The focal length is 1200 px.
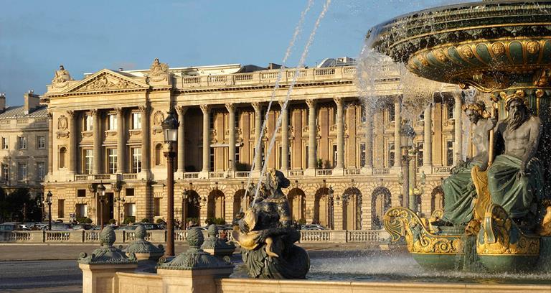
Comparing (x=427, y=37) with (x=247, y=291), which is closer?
(x=247, y=291)

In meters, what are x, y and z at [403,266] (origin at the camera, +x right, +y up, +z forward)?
(1.80, -1.69, 16.86)

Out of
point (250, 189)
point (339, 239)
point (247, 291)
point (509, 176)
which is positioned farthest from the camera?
point (339, 239)

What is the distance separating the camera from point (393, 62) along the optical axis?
1780 cm

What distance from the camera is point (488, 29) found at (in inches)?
595

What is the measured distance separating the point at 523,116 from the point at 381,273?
9.29 feet

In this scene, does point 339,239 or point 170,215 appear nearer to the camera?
point 170,215

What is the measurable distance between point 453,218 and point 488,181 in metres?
0.86

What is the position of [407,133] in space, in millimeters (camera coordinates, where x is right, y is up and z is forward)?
(4805, 482, 43438)

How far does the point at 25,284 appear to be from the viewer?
82.6 ft

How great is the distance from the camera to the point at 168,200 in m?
25.1

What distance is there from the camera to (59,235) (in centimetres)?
6325

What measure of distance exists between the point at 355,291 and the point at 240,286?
4.58ft

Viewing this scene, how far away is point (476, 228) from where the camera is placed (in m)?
15.2

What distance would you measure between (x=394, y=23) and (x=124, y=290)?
17.0ft

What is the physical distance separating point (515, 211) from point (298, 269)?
3184 mm

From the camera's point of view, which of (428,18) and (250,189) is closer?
(428,18)

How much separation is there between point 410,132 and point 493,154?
27801 mm

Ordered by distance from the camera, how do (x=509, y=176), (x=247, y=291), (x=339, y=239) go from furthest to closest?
1. (x=339, y=239)
2. (x=509, y=176)
3. (x=247, y=291)

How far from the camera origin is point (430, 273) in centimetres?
1555

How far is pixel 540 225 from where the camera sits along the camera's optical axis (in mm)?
15016

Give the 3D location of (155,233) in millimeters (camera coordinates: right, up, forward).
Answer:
(-5913, -4289, 58875)

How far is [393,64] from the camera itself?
20.0 metres
